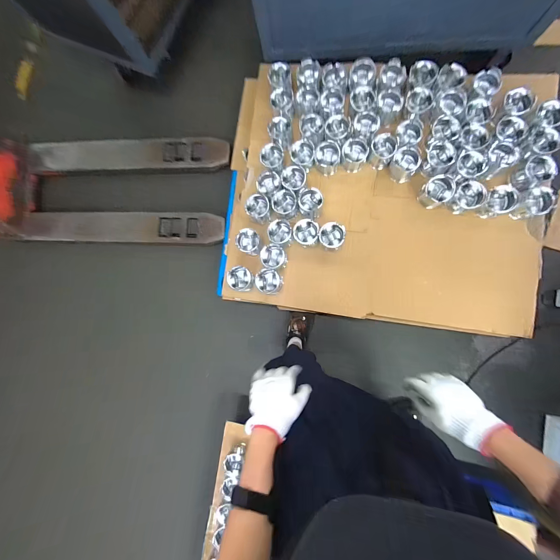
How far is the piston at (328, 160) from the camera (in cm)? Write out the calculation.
Edge pixels: (327, 140), (327, 175)
Real span ~ 13.6 cm
Span in pixels = 175 - 140 = 35 px
Focal length ~ 260 px
Distance from the camera = focal length * real span / span in pixels = 260 * 13.6 / 35 = 101.0 cm
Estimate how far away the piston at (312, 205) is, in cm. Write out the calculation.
Edge pixels: (312, 187), (313, 219)
Real span ~ 12.4 cm
Span in pixels = sqrt((313 - 312)**2 + (219 - 187)**2) = 32 px
Distance from the camera = focal length * real span / span in pixels = 260 * 12.4 / 32 = 100.8 cm
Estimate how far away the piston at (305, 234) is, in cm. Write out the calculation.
Edge pixels: (306, 218), (306, 247)
Real span ~ 11.0 cm
Span in pixels = 247 - 218 = 29 px
Distance from the camera = focal length * real span / span in pixels = 260 * 11.0 / 29 = 98.6 cm
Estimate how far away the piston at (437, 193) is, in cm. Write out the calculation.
Edge pixels: (420, 191), (455, 191)
Real span ~ 12.7 cm
Span in pixels = 455 - 420 = 35 px
Distance from the camera = focal length * real span / span in pixels = 260 * 12.7 / 35 = 94.3 cm
